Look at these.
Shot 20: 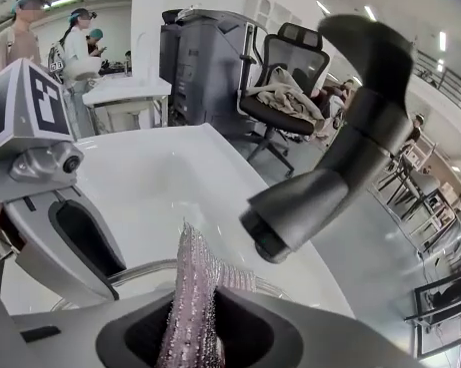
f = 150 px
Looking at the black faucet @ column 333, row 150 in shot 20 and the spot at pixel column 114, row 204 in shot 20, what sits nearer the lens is the black faucet @ column 333, row 150 in shot 20.
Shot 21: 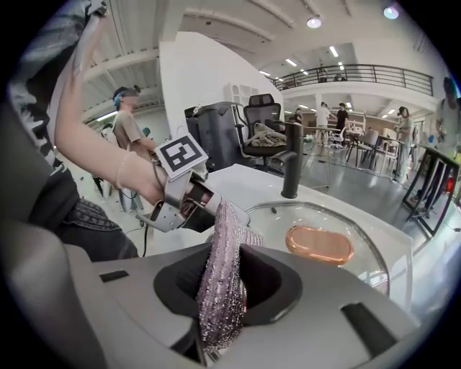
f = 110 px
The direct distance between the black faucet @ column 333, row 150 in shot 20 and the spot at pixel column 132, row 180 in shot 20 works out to 0.260 m.
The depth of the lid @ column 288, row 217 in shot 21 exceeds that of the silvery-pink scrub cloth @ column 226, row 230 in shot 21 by 0.124 m.
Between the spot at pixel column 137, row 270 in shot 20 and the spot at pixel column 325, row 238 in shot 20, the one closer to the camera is the spot at pixel column 137, row 270 in shot 20.
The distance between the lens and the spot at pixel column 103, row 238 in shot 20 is 0.103 m.
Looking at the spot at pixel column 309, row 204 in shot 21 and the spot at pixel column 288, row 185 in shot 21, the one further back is the spot at pixel column 288, row 185 in shot 21.
